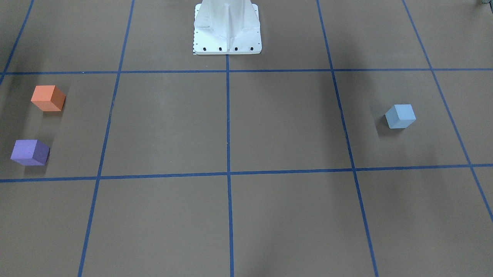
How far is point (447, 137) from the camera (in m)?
0.922
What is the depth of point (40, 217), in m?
0.754
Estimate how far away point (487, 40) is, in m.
1.129
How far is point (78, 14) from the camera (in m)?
1.074
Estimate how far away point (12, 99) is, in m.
0.896
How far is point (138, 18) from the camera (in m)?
1.082
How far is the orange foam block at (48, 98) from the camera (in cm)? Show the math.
Opposite edges: (48, 85), (48, 111)
Actual span ≈ 8.4 cm
Span in the image = 111 − 85 = 26 px
Focal length ≈ 270 px
Distance from the camera = focal length × actual span ÷ span in the image = 270 × 8.4 ÷ 26 = 87.2 cm
